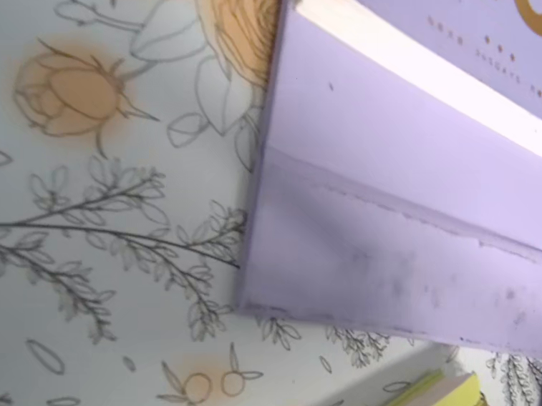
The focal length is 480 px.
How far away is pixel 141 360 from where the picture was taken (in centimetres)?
11.2

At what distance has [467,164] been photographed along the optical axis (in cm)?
16.6

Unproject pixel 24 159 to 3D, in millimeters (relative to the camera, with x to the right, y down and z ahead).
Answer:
(-49, -8, 108)

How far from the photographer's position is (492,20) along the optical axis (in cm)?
16.5

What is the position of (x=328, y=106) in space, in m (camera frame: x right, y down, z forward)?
(0.017, -0.025, 0.139)

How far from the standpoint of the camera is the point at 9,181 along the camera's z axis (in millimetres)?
106

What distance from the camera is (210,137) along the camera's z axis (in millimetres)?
126

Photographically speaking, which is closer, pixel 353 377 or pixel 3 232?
pixel 3 232

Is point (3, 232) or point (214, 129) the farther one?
point (214, 129)

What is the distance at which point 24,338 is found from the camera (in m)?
0.102

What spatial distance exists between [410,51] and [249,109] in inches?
2.14

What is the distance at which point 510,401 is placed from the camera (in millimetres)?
170

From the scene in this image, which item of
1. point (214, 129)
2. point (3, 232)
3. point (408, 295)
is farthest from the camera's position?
point (408, 295)

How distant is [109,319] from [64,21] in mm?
61

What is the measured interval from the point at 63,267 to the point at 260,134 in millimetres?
55

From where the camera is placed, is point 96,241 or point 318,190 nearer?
point 96,241

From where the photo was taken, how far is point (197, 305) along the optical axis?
0.390ft

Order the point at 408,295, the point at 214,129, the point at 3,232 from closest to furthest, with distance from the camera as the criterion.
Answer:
the point at 3,232 → the point at 214,129 → the point at 408,295

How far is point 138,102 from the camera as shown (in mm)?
120

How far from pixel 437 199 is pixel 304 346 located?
6.6cm

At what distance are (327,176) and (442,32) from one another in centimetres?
5.8

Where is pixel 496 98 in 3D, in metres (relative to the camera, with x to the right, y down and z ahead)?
(0.079, -0.033, 0.165)
